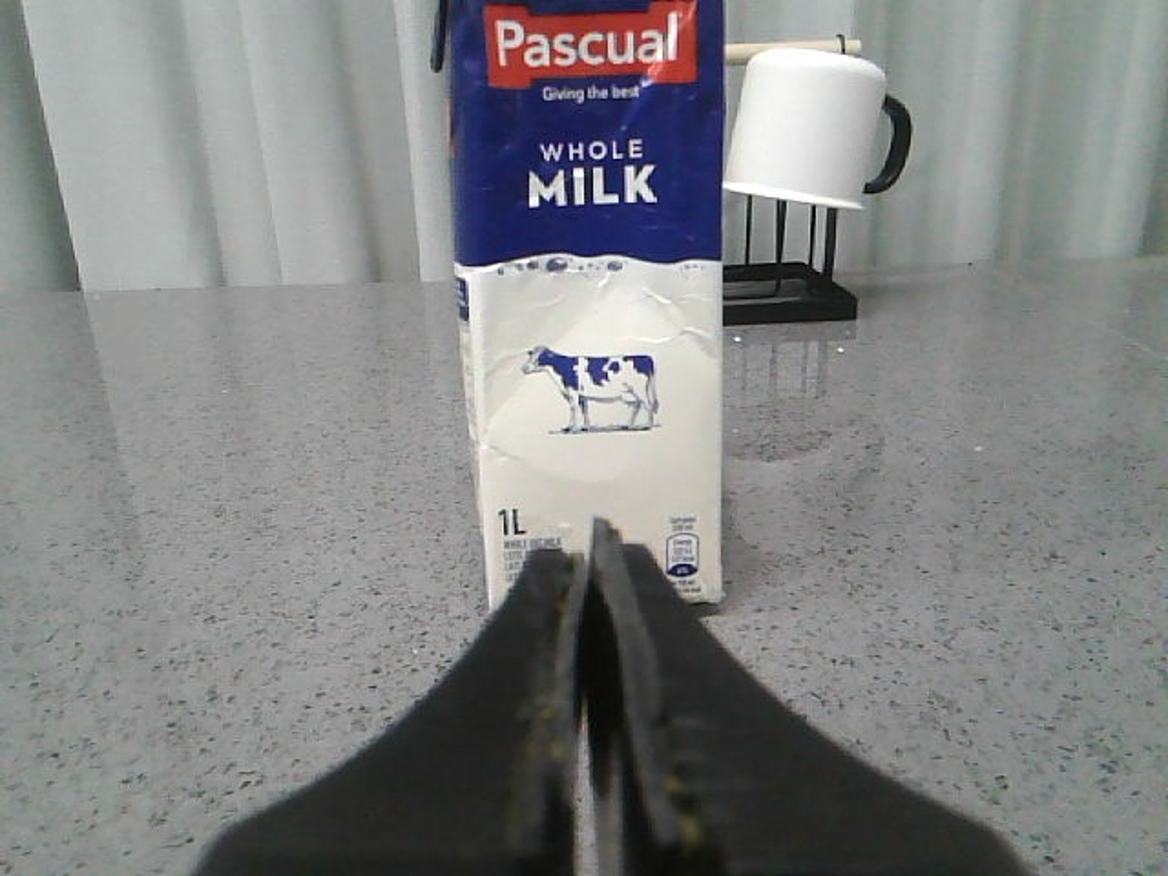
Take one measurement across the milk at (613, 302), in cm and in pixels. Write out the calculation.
Physical span ≈ 7.4 cm
Opposite edges: (460, 302), (719, 302)
Apparent span = 719 − 460 = 259 px
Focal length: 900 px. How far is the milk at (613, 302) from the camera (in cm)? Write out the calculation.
Depth = focal length × physical span / apparent span = 900 × 7.4 / 259 = 25.7 cm
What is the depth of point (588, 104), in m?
0.24
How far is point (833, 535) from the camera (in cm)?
33.7
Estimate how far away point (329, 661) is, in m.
0.27
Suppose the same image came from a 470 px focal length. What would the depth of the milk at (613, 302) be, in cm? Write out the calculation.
Depth = focal length × physical span / apparent span = 470 × 7.4 / 259 = 13.4 cm
